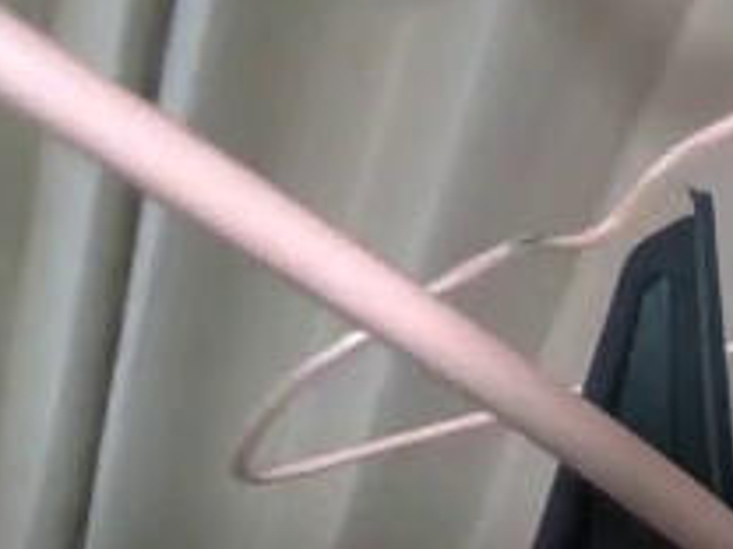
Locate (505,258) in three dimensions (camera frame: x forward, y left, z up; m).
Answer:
(0.751, -0.092, 0.010)

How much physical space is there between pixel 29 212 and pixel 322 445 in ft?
0.861

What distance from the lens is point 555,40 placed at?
0.656 meters

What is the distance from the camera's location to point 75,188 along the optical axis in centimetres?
81.9

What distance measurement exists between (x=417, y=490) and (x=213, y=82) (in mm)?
359

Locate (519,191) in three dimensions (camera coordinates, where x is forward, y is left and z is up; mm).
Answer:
(720, -97, 52)

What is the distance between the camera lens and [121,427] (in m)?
0.945

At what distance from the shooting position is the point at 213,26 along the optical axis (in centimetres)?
71.2

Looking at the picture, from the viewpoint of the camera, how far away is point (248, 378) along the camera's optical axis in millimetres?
887

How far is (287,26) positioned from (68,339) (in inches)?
12.61

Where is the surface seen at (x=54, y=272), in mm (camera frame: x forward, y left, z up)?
(870, 208, 0)

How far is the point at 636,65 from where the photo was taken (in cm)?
64.4

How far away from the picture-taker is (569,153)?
69.2cm

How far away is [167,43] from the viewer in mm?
741

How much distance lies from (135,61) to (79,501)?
0.453 meters

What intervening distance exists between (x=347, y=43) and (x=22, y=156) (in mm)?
236

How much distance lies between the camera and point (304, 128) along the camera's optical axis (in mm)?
749
